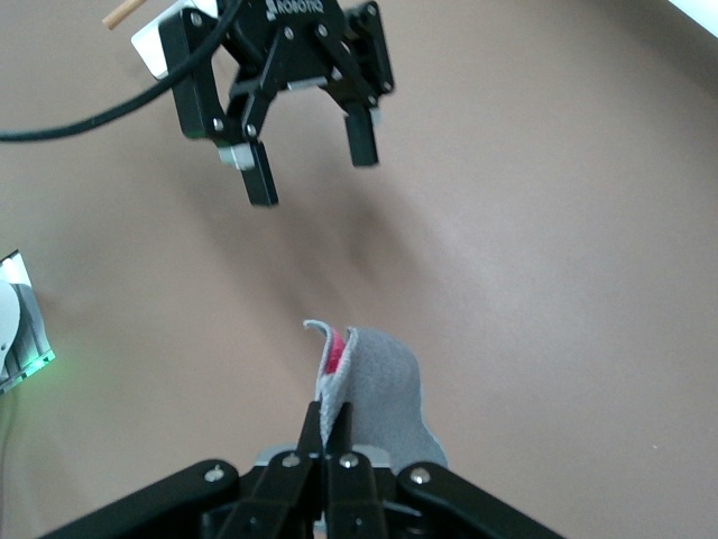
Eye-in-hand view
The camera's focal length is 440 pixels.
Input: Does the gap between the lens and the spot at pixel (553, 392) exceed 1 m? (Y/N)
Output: N
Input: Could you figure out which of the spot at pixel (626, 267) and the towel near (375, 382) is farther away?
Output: I think the spot at pixel (626, 267).
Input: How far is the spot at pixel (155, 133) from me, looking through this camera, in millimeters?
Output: I'd say 666 mm.
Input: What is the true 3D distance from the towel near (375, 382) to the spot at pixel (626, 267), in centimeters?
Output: It's about 40.8 cm.
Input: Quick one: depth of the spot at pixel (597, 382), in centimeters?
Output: Roughly 44.9 cm from the viewpoint.
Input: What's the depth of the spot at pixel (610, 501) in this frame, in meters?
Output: Roughly 0.420 m.
